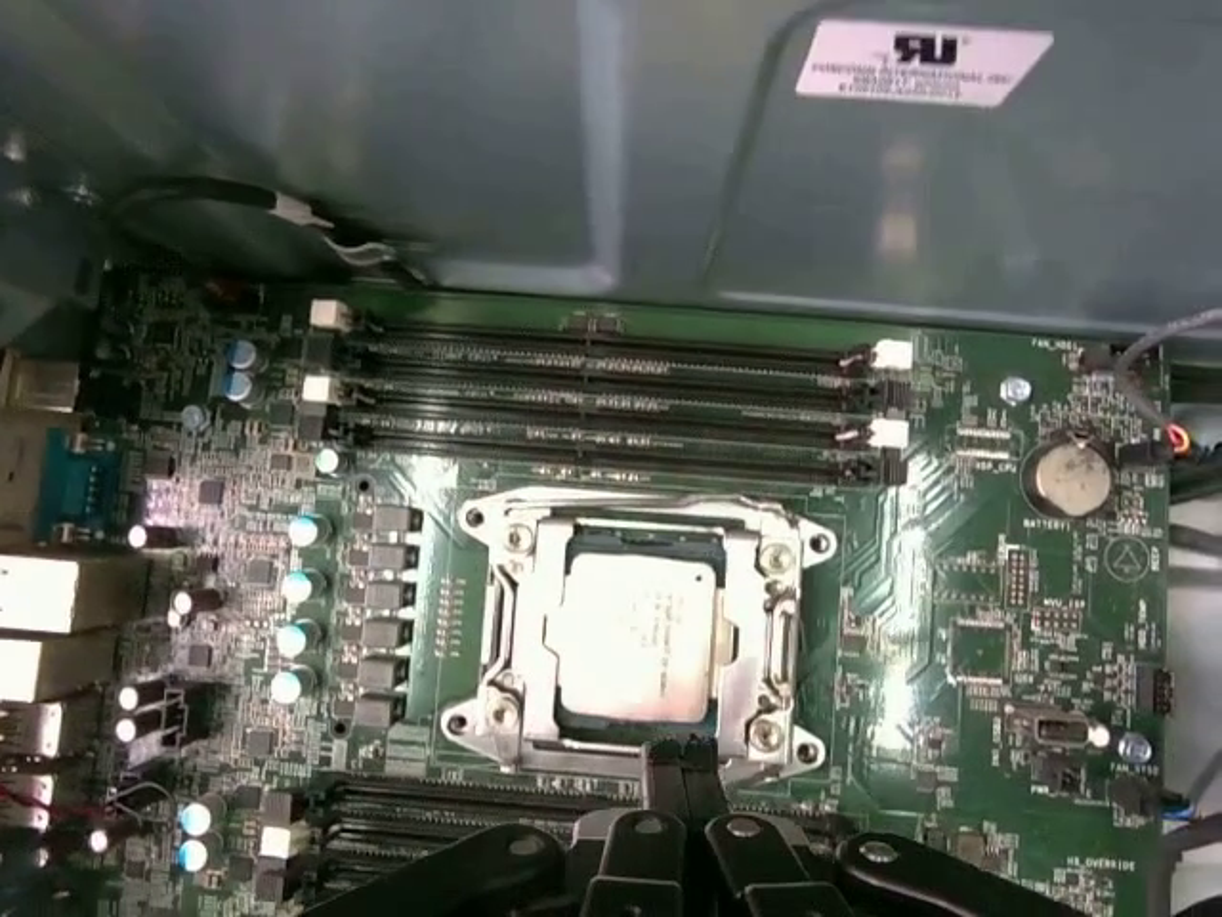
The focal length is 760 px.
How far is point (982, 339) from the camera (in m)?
0.211
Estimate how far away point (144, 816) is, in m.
0.203
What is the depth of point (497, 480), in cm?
21.0
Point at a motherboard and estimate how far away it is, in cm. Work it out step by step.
Location: (472, 545)
Edges: (147, 592), (1165, 592)
Span in pixels = 1165 - 147 = 1018 px
Physical span ≈ 28.0 cm
Distance = focal length × physical span / span in pixels = 760 × 28.0 / 1018 = 20.9 cm
